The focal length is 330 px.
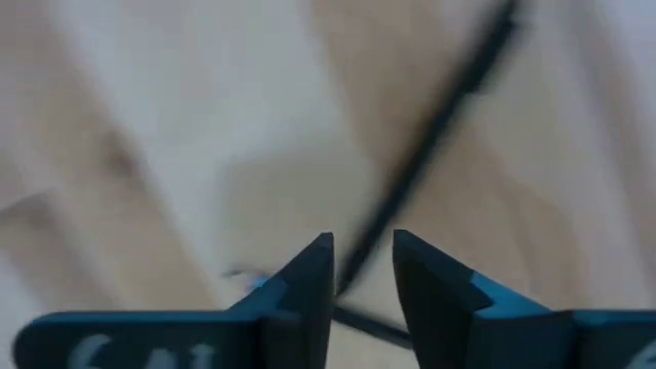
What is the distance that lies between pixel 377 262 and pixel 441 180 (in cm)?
4.7

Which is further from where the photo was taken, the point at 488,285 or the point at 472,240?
the point at 472,240

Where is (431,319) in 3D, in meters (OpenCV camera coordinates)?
(0.023, 0.030, 0.075)

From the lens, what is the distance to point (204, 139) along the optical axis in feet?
0.470

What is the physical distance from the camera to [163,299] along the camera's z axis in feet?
0.510

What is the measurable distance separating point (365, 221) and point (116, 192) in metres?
0.112

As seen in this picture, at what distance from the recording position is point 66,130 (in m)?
0.143

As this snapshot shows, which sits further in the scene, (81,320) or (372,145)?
(372,145)

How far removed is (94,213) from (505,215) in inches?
7.30

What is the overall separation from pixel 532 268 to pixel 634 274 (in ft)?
0.158

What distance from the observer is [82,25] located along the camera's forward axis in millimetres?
135

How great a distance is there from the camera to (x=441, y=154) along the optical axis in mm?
143

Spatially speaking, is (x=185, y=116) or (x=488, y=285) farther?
(x=185, y=116)

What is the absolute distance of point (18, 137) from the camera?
0.470 ft

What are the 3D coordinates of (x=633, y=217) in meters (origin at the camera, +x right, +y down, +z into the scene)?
(0.136, 0.014, 0.148)

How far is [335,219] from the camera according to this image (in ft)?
0.488

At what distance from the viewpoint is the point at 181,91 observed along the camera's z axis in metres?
0.140

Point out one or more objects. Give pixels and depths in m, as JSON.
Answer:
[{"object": "dark pen", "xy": [412, 168], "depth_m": 0.144}]
